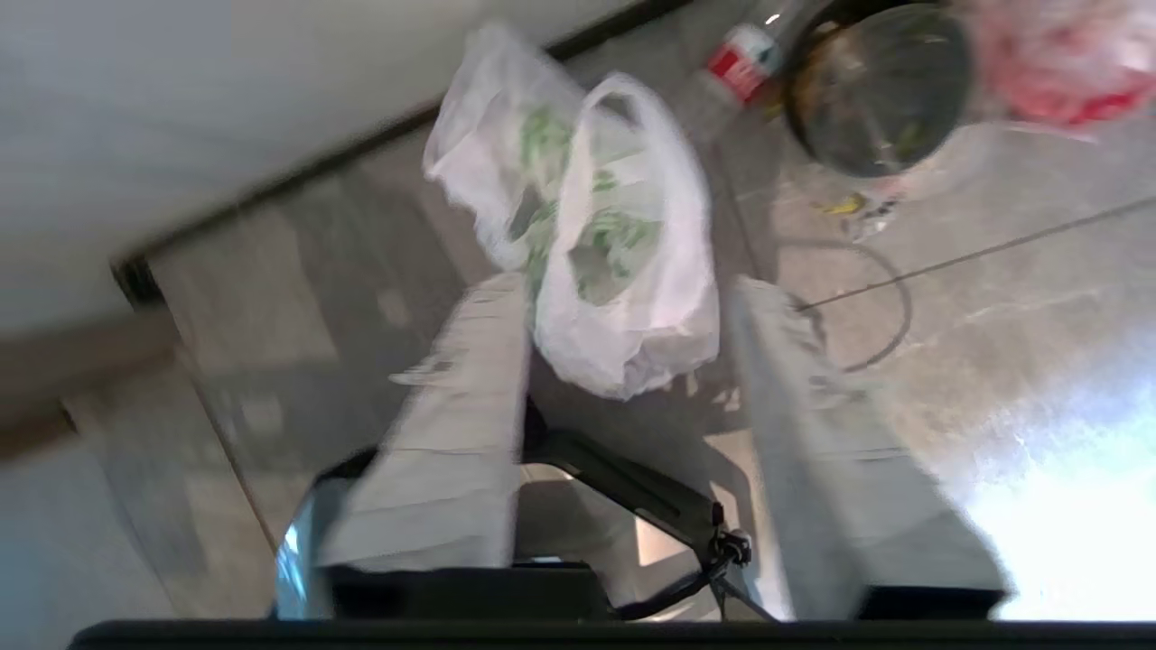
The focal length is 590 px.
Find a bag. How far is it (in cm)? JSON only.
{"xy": [639, 192], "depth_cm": 40.7}
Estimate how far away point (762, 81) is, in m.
0.630
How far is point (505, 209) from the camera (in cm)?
43.8
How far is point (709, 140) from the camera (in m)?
0.662
